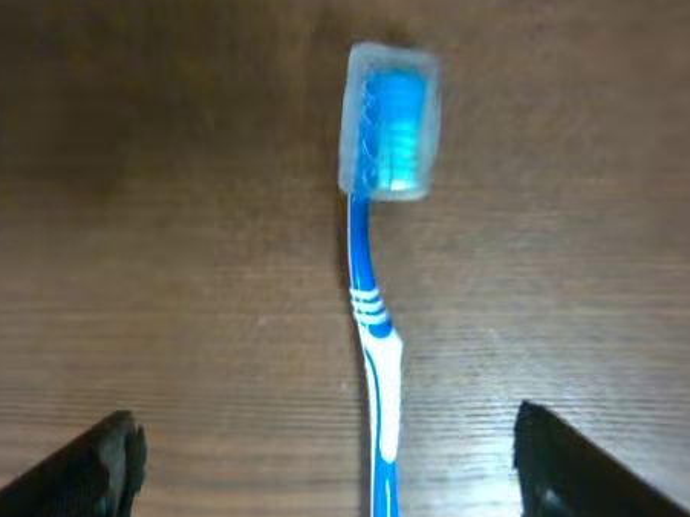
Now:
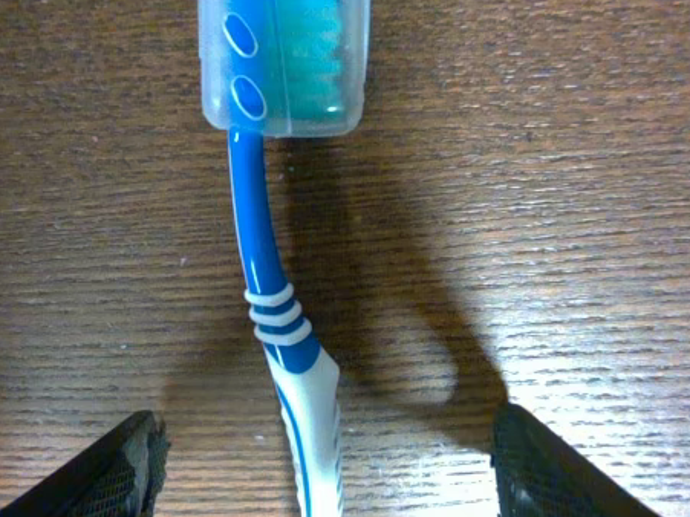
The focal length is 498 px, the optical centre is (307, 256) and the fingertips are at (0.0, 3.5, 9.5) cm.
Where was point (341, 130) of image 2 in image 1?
[421, 201]
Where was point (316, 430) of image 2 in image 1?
[389, 378]
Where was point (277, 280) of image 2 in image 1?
[371, 281]
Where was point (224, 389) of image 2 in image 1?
[325, 352]
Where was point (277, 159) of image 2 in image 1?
[376, 220]
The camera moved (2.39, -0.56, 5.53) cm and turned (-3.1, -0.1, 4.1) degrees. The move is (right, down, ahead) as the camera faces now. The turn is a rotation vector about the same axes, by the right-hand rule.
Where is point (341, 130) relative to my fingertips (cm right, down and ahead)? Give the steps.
Match in image 1: (421, 201)
Lens distortion: small
Corrected for the turn = (421, 201) rotated by (3.1, 0.1, -4.1) degrees = (418, 165)
Disparity in x = 418 - 341 = 77 px
Pixels from centre = 418 - 307 = 111 px
Depth = (focal length × move right - pixels from centre × move ahead) / disparity = (498 × 2.39 - 111 × 5.53) / 77 = (1190.22 - 613.83) / 77 = 576.39 / 77 = 7.5 cm
Right of the camera = (x - centre x) × depth / focal length = (341 - 307) × 7.5 / 498 = 0.5 cm
Down from the camera = (y - centre y) × depth / focal length = (130 - 256) × 7.5 / 498 = -1.9 cm
From the fingertips = (right, down, depth) - fingertips = (0.5, -1.9, 7.5) - (0.0, 3.5, 9.5) = (0.5, -5.4, -2.0) cm
If I closed now, would that point be between the fingertips? no
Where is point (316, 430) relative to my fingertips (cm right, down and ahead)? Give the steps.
Match in image 1: (389, 378)
Lens distortion: small
Corrected for the turn = (389, 378) rotated by (3.1, 0.1, -4.1) degrees = (396, 344)
Disparity in y = 344 - 430 = -86 px
Pixels from centre = 344 - 256 = 88 px
Depth = (focal length × move down - pixels from centre × move ahead) / disparity = (498 × (-0.56) - 88 × 5.53) / (-86) = (-278.88 - 486.64) / (-86) = -765.52 / (-86) = 8.9 cm
Right of the camera = (x - centre x) × depth / focal length = (316 - 307) × 8.9 / 498 = 0.2 cm
Down from the camera = (y - centre y) × depth / focal length = (430 - 256) × 8.9 / 498 = 3.1 cm
From the fingertips = (right, down, depth) - fingertips = (0.2, 3.1, 8.9) - (0.0, 3.5, 9.5) = (0.2, -0.4, -0.6) cm
If I closed now, would that point be between the fingertips? yes
